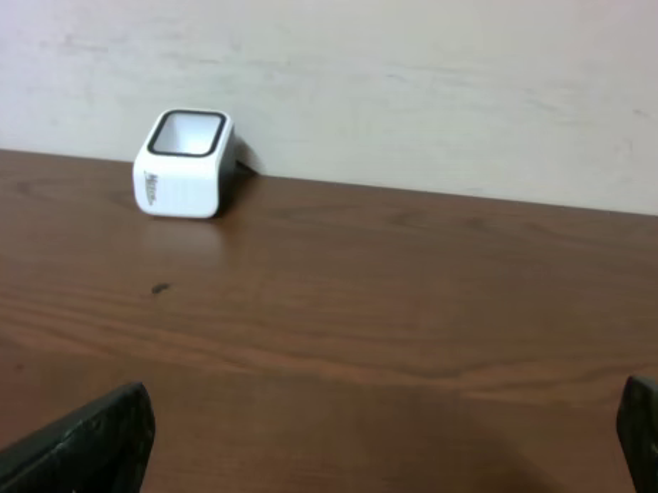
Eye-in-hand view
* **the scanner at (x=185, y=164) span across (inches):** 4
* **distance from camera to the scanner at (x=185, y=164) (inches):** 19
